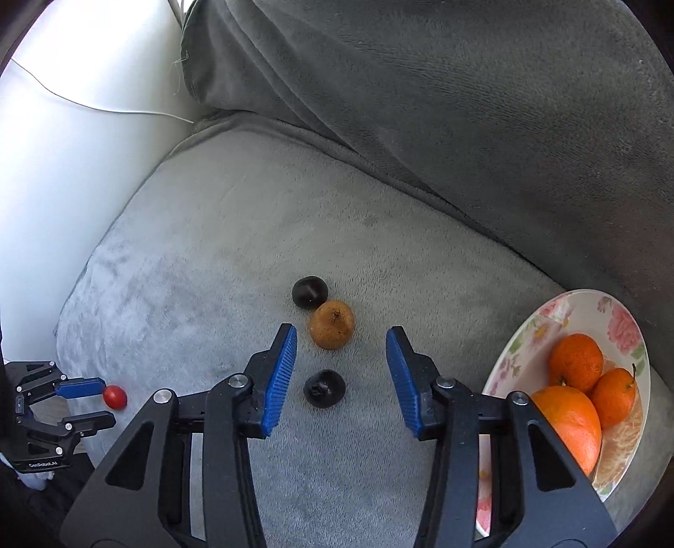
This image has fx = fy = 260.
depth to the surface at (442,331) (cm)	15.1
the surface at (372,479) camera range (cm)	11.7
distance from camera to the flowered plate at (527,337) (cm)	11.4
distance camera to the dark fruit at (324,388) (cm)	13.1
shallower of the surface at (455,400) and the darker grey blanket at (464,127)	surface at (455,400)
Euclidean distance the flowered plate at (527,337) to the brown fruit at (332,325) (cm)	11.4
